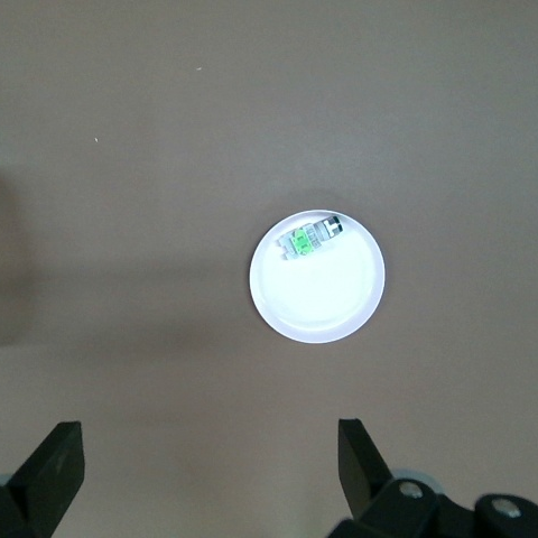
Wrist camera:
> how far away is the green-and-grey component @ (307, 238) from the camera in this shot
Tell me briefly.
Somewhere near 57.0 cm.
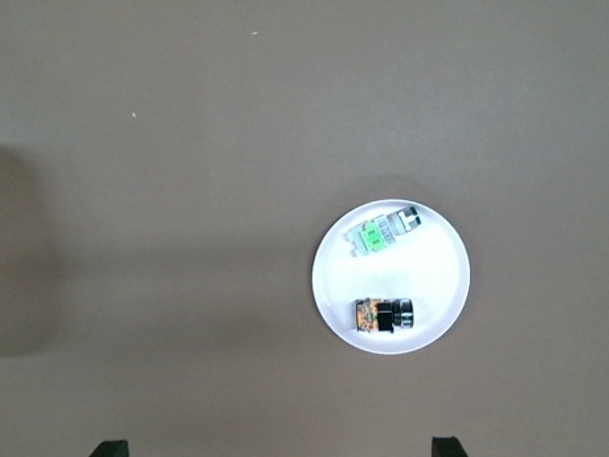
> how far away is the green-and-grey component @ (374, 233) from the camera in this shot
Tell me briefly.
Somewhere near 58.0 cm.
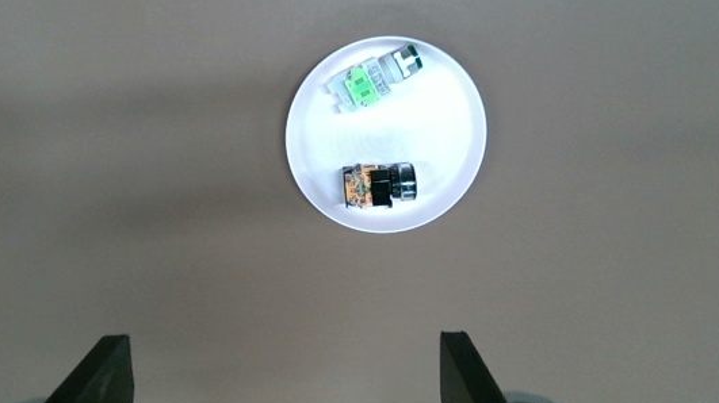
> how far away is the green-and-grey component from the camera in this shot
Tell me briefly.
Somewhere near 45.3 cm.
